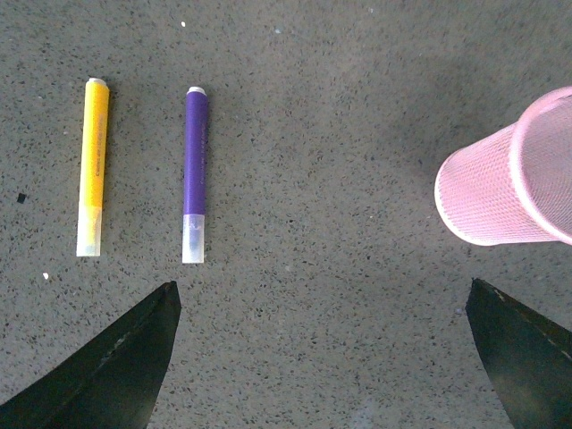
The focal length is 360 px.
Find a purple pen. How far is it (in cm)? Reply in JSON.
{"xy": [197, 102], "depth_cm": 26.6}
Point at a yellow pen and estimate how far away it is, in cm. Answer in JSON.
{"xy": [96, 88], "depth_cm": 26.1}
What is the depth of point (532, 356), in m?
0.077
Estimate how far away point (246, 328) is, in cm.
25.6
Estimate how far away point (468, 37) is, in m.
0.301
